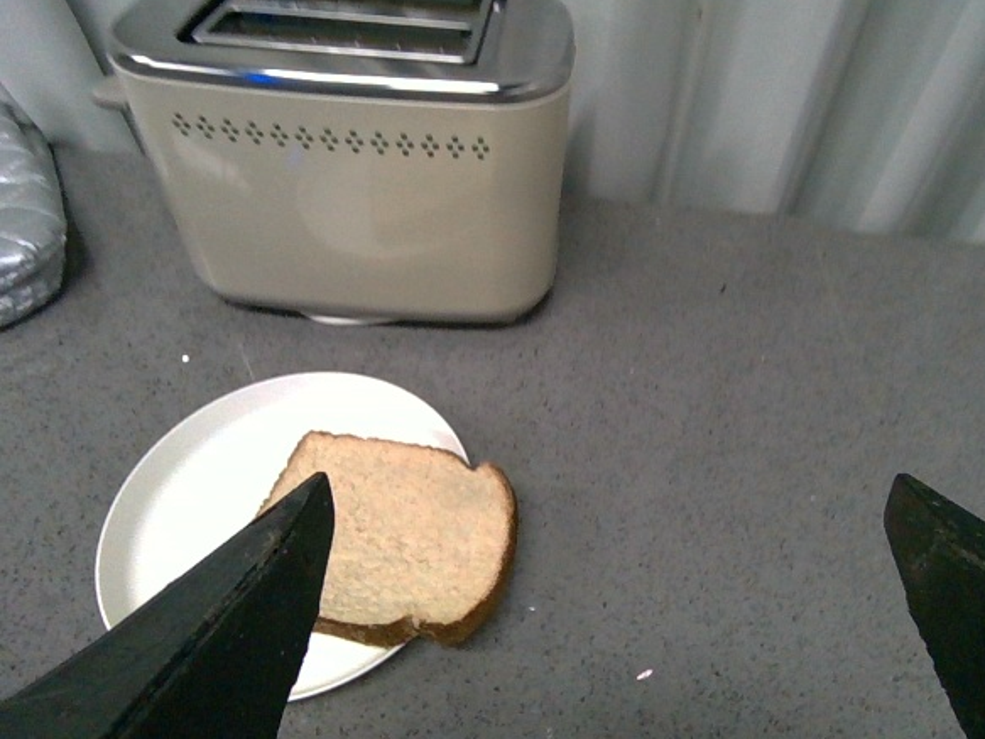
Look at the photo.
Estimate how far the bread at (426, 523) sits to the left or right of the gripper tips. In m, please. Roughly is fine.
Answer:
left by 0.07
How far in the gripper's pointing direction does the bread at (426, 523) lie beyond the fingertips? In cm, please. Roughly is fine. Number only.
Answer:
17
